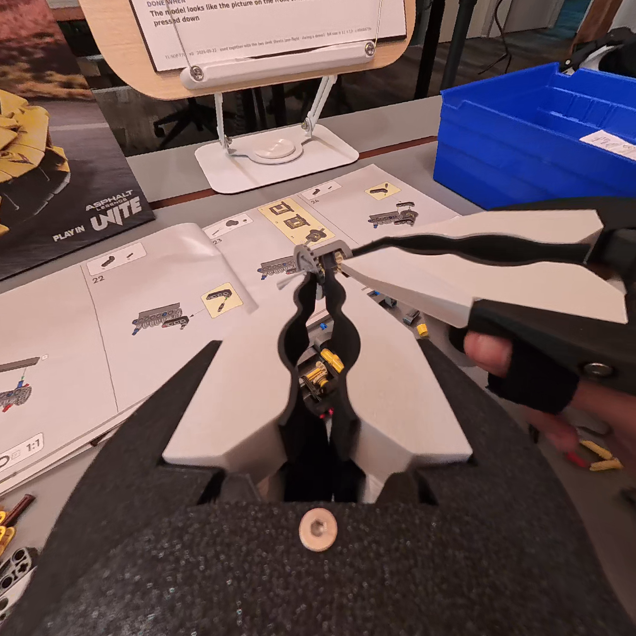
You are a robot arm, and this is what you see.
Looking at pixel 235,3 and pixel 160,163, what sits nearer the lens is pixel 235,3.
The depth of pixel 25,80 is 25.4 cm.
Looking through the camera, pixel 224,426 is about 7.1 cm away.
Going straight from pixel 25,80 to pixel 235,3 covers 19.8 cm.
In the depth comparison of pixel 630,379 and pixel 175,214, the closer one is pixel 630,379.
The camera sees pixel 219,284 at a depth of 28.8 cm.
